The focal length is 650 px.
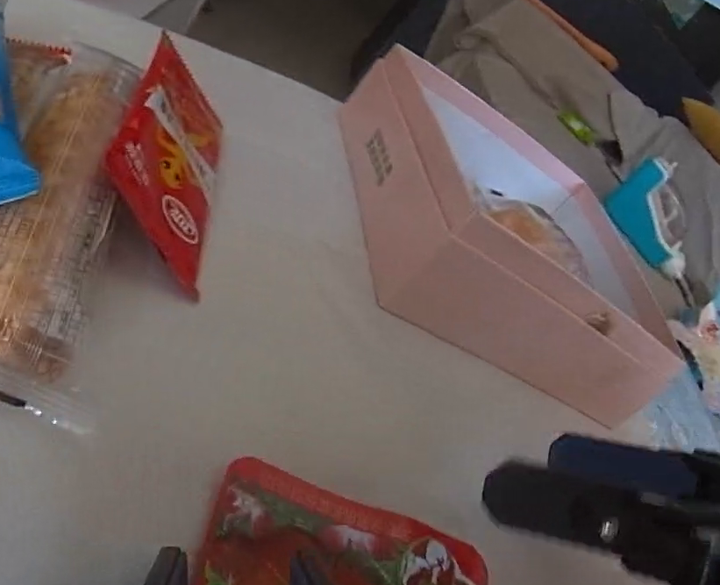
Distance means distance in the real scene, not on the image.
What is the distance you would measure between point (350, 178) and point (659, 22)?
2.17 m

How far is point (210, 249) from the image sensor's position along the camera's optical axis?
0.841 ft

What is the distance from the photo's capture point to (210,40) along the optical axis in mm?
1812

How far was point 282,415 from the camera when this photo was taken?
0.718 feet

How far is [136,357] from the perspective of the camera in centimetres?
19.5

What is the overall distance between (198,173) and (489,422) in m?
0.17

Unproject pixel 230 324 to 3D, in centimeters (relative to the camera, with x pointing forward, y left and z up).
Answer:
(23.3, 4.7, -1.1)

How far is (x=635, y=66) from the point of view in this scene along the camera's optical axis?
1940mm

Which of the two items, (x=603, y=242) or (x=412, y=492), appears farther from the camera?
(x=603, y=242)

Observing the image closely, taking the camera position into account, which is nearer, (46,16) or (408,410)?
(408,410)

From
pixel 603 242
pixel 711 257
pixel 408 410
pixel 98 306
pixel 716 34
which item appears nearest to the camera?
pixel 98 306

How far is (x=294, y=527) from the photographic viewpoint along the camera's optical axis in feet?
0.59

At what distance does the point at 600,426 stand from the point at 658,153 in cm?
169.1

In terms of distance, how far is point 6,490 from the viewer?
0.14 m

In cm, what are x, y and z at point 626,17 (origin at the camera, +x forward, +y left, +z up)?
(187.3, -88.6, 90.4)

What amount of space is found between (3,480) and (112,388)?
0.157 feet

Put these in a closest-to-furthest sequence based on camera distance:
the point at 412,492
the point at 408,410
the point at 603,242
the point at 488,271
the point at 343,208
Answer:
the point at 412,492
the point at 408,410
the point at 488,271
the point at 343,208
the point at 603,242

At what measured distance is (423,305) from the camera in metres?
0.31

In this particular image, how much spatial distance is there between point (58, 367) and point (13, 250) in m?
0.03

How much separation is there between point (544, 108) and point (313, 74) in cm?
79.8

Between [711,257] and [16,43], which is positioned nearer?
[16,43]

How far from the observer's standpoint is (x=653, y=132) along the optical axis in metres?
1.87

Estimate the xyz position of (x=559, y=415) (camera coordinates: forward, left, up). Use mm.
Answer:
(356, -115, -65)
